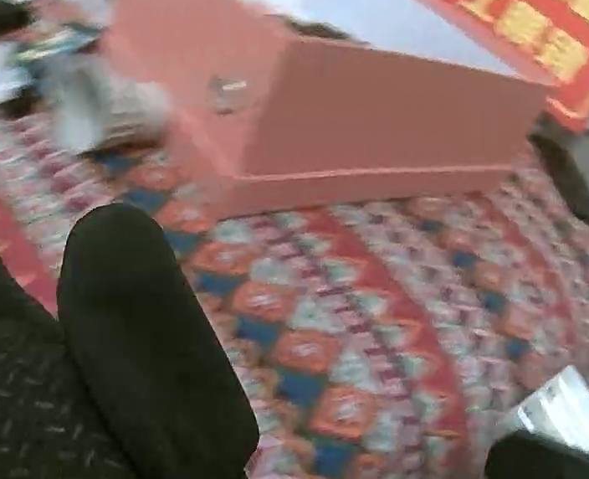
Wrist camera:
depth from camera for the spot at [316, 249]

approx. 34.5 centimeters

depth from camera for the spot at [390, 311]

approx. 33.2 centimeters

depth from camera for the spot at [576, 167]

approx. 67.3 centimeters

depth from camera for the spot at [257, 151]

approx. 31.6 centimeters

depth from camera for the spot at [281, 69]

approx. 28.3 centimeters

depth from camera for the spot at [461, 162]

approx. 44.6 centimeters

